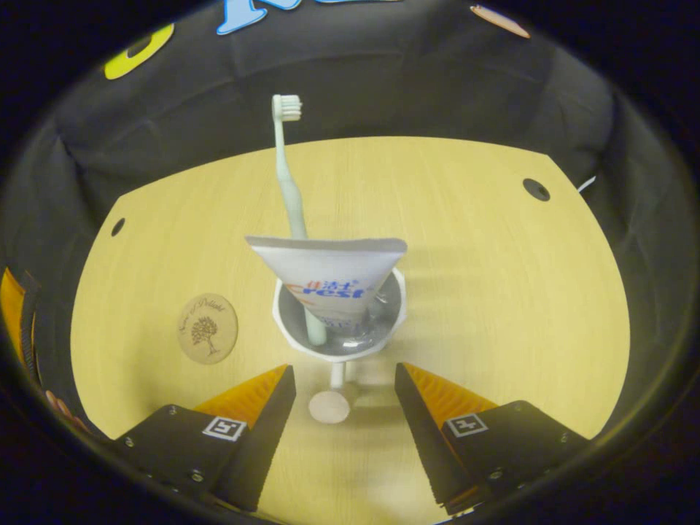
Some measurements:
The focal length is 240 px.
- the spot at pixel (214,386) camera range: 190 mm
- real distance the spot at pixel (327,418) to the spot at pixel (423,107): 546 mm
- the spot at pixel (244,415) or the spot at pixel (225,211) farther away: the spot at pixel (225,211)
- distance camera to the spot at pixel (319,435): 163 mm
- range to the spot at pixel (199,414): 62 mm
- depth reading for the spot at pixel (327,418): 93 mm
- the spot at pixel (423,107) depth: 359 mm
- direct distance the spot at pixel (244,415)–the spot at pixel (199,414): 21 mm
